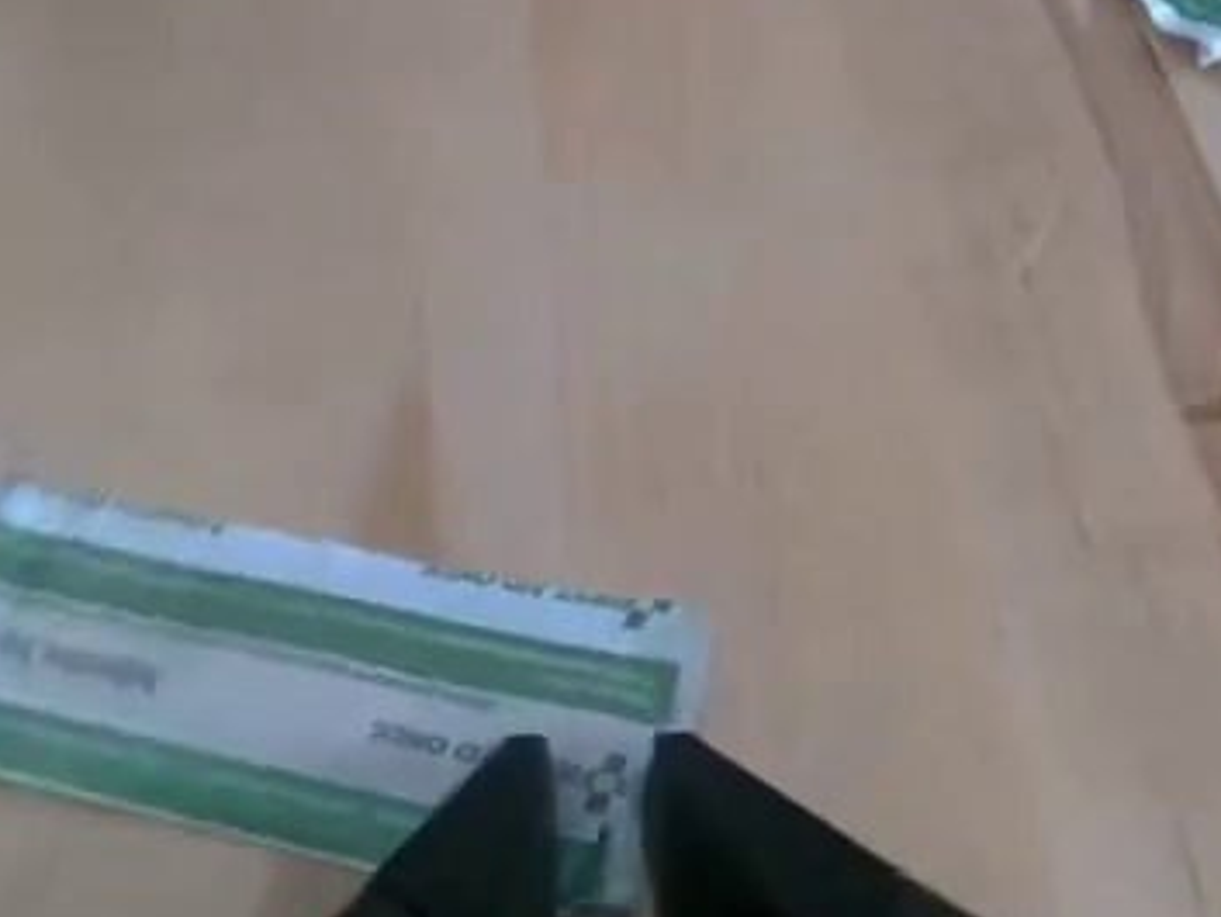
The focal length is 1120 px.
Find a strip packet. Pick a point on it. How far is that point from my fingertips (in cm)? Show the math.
Where the fingertips would meet: at (617, 777), depth: about 10.9 cm
Strip packet: at (288, 686), depth: about 8.1 cm
Forward = object depth - fingertip depth = 8.1 - 10.9 = -2.8 cm
Right of the fingertips: about -2.7 cm
Down from the fingertips: about -1.1 cm
Distance = sqrt(forward^2 + right^2 + down^2) = sqrt((-2.8)^2 + (-2.7)^2 + (-1.1)^2) = 4.0 cm
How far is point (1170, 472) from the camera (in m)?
0.088
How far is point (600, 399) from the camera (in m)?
0.091
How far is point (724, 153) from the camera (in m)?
0.102
